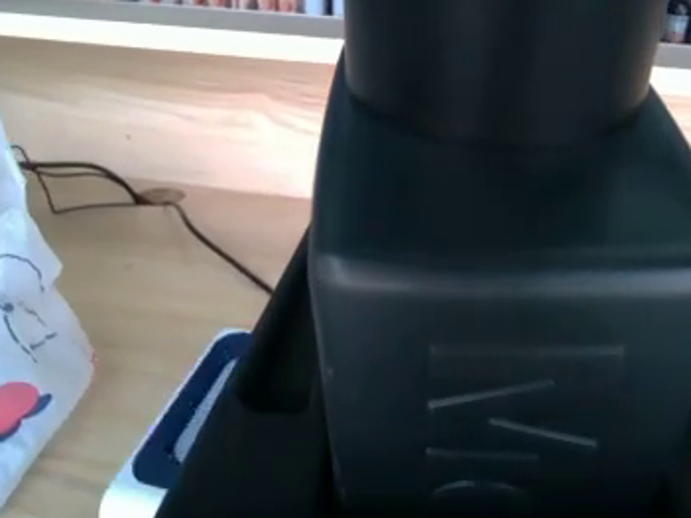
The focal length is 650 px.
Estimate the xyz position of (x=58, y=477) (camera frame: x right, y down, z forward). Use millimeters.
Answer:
(-145, 112, 348)

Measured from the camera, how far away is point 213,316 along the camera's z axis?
0.473 meters

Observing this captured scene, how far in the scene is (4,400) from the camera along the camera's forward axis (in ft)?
1.048

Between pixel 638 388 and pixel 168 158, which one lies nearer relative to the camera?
pixel 638 388

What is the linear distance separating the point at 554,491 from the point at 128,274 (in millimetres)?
491

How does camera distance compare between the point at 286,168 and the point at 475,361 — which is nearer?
the point at 475,361

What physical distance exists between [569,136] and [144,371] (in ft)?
1.304

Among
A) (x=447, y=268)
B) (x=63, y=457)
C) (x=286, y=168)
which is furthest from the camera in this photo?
(x=286, y=168)

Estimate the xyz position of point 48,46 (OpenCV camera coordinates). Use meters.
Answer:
(-0.277, -0.201, 0.634)

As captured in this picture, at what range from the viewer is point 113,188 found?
2.162 feet

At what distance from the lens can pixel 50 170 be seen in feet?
2.265

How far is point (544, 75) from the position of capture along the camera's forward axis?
0.060 metres

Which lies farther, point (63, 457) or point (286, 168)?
point (286, 168)

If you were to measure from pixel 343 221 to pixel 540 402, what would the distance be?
0.086ft

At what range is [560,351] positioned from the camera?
0.189 feet

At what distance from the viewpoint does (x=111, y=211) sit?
616mm

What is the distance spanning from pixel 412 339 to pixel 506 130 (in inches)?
0.90

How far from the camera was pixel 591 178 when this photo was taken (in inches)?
2.37

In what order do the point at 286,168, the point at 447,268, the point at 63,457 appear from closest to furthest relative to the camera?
1. the point at 447,268
2. the point at 63,457
3. the point at 286,168

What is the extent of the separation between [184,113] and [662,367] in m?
0.633

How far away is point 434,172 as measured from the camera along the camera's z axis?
0.204 feet

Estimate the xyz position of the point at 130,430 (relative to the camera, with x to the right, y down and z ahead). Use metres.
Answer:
(-0.118, 0.096, 0.379)

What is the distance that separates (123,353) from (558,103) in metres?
0.419
